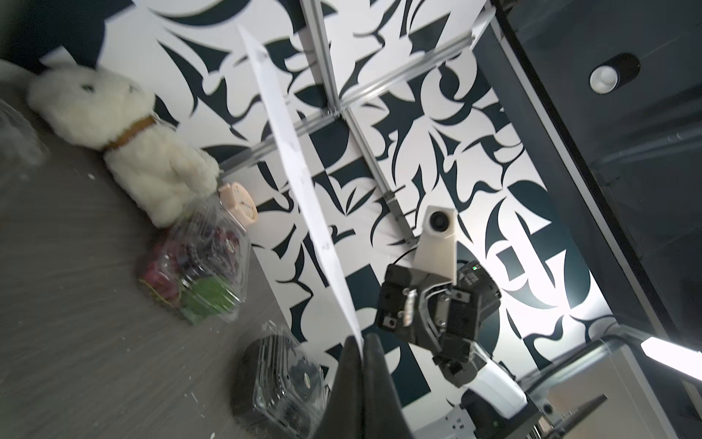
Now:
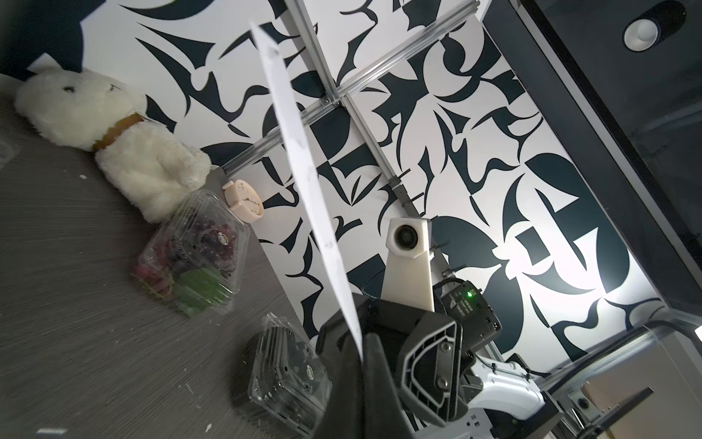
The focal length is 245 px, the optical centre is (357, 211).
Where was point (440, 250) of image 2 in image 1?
hidden
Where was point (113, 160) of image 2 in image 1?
[125, 161]
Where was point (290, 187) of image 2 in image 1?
[285, 193]
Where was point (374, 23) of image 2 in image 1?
[381, 46]
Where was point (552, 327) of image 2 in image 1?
[523, 339]
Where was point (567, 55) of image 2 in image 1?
[542, 88]
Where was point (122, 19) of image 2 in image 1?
[147, 22]
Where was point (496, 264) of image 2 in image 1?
hidden
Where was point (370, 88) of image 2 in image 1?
[370, 104]
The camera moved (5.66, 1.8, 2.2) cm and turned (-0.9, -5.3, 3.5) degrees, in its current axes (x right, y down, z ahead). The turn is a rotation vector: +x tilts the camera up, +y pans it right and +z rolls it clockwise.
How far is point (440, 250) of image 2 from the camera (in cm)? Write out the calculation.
Match in image 1: hidden, so can't triangulate
Depth by eye ≈ 73.7 cm
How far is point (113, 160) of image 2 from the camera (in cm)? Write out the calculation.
Match in image 1: (125, 161)
Lens distortion: small
Without the rotation = (125, 161) rotated by (0.9, 5.3, -3.5) degrees = (162, 174)
Shift in x = 162 − 113 = 49 px
Pixels from centre = 162 − 357 = -195 px
Depth = (focal length × move right − pixels from centre × move ahead) / shift = (245 × 5.66 − (-195) × 2.2) / 49 = (1386.7 − (-429)) / 49 = 1815.7 / 49 = 37.1 cm
